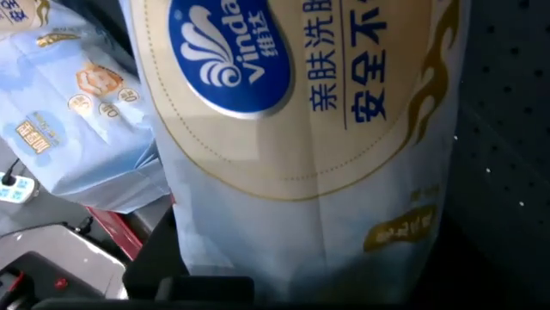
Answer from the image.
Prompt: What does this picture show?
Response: A close-up of a pale blue and beige Vinda package, with another light blue package, a white power strip and some dark surfaces around it.

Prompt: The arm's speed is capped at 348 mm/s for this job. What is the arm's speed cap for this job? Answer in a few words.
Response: 348 mm/s

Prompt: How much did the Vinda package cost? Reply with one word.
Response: Unknown

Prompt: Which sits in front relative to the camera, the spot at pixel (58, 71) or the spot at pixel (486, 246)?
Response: spot at pixel (58, 71)

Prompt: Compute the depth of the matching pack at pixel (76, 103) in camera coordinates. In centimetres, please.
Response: 14.7

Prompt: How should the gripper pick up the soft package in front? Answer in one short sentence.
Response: Grip it gently but firmly so the soft wrapping doesn't tear or slip.

